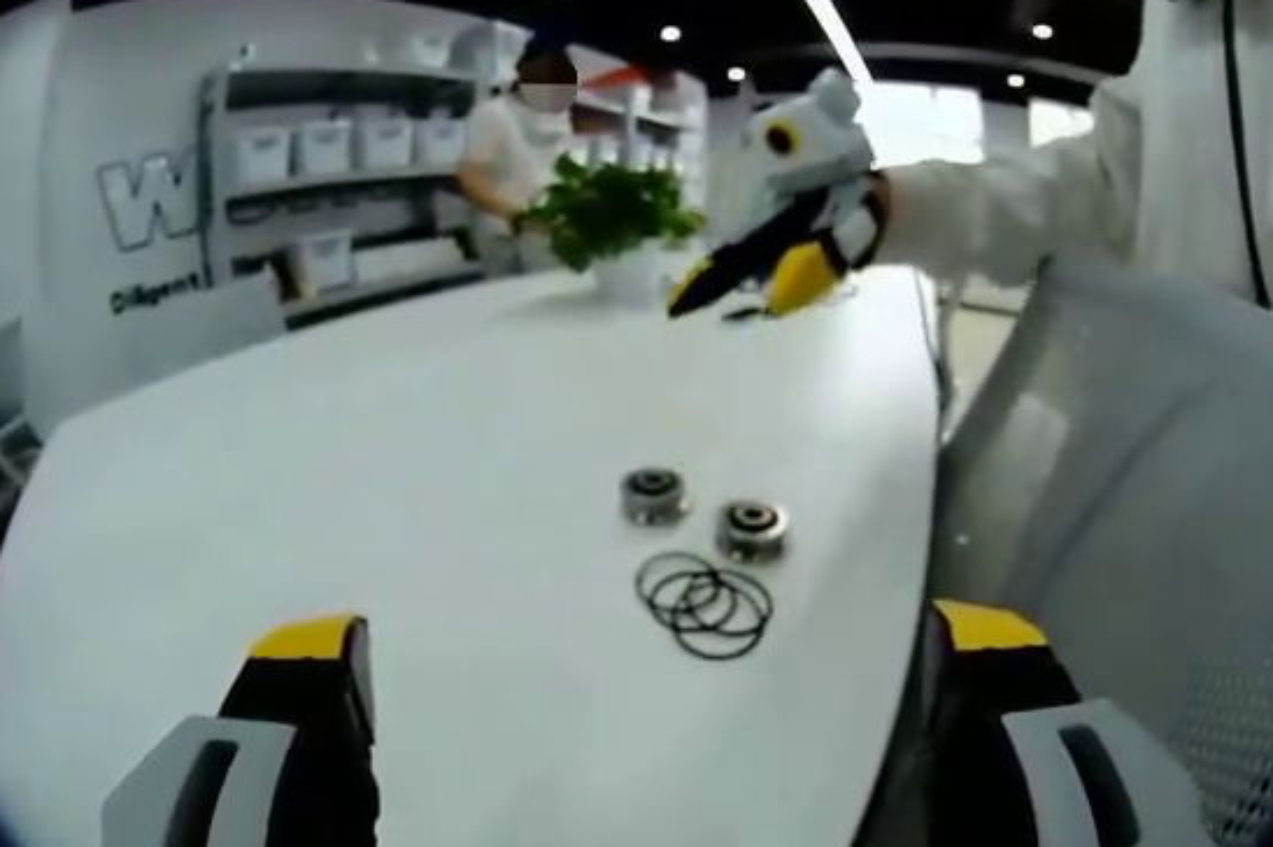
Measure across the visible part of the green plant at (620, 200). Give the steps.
Real span ~ 29.0 cm
Edge pixels: (535, 224), (679, 184)
Span in pixels = sqrt((679 - 535)**2 + (224 - 184)**2) = 149 px
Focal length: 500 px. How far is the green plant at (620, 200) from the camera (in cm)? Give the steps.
Distance = focal length * real span / span in pixels = 500 * 29.0 / 149 = 97.3 cm
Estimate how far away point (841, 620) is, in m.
0.208
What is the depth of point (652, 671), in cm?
18.9
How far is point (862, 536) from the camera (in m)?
0.269
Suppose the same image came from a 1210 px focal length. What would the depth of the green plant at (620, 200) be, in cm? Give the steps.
Distance = focal length * real span / span in pixels = 1210 * 29.0 / 149 = 235.5 cm
